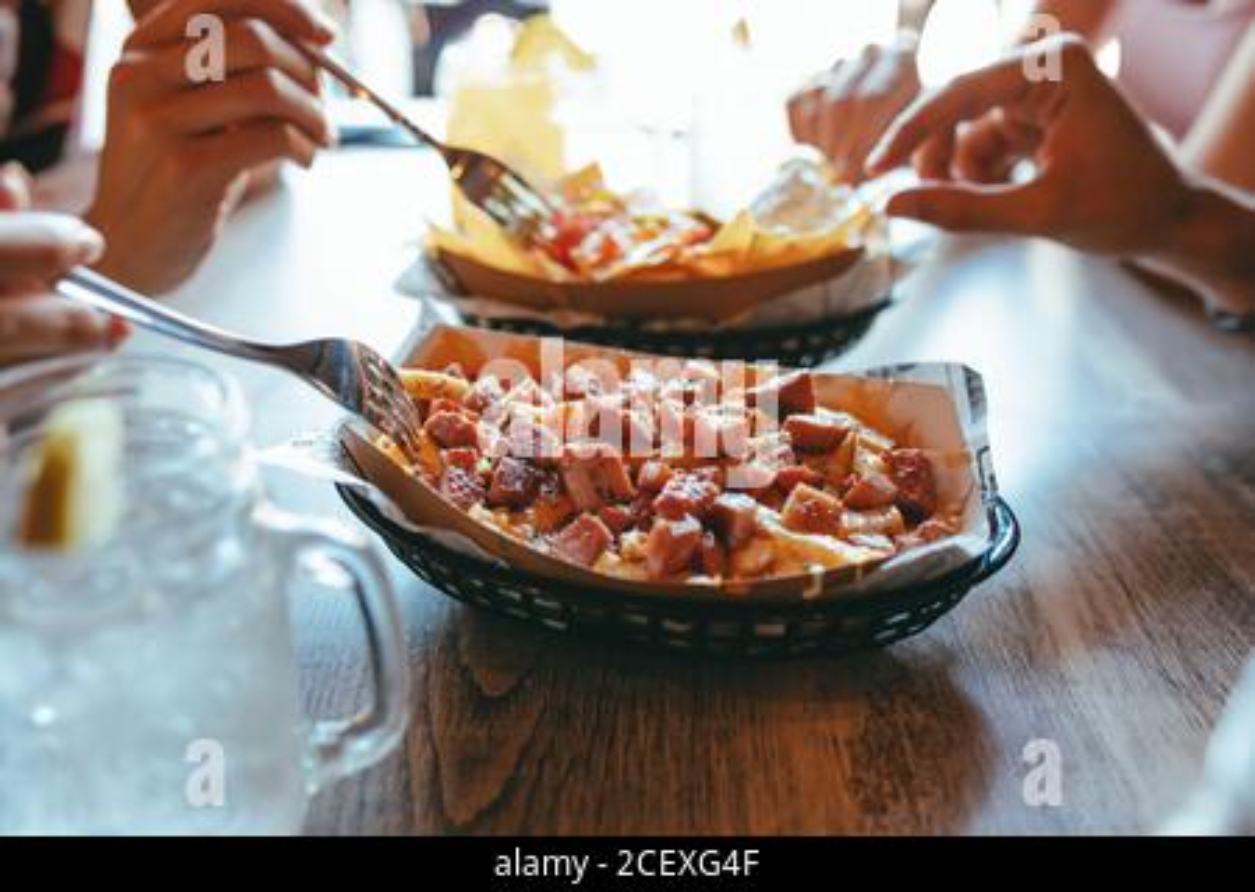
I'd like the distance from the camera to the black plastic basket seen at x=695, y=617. 58.5 centimeters
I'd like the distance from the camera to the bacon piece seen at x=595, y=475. 65.6 centimeters
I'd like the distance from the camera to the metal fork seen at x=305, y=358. 65.1 centimeters
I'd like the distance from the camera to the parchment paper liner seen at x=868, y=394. 72.4 centimeters
